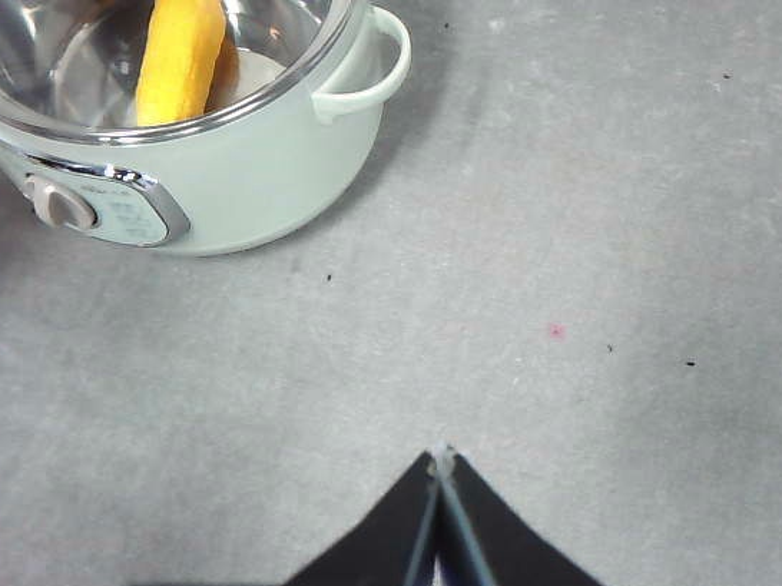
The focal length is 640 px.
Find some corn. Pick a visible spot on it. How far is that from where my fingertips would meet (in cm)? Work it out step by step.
Where the fingertips would meet: at (446, 466), depth ≈ 13.4 cm
Corn: at (178, 56), depth ≈ 40.0 cm
Ahead = object depth - fingertip depth = 40.0 - 13.4 = 26.6 cm
Right of the fingertips ≈ -16.5 cm
Down from the fingertips ≈ -20.2 cm
Distance = √(ahead² + right² + down²) = √(26.6² + (-16.5)² + (-20.2)²) = 37.3 cm
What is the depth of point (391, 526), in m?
0.09
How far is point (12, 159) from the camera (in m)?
0.35
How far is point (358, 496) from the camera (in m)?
0.40
